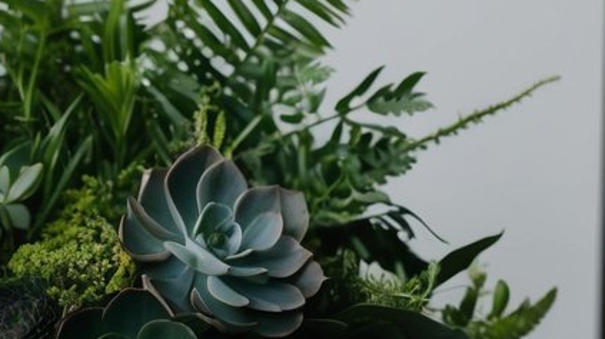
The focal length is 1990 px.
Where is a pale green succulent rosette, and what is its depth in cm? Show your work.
Position in the image: (223, 243)
Edge pixels: (142, 185), (305, 306)
Span in pixels = √((305 - 142)² + (306 - 185)²) = 203 px
Real span ≈ 11.0 cm
Distance from the camera = focal length × real span / span in pixels = 1990 × 11.0 / 203 = 107.8 cm
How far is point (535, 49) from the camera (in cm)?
163.9
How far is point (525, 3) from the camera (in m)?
1.635
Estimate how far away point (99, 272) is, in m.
1.107
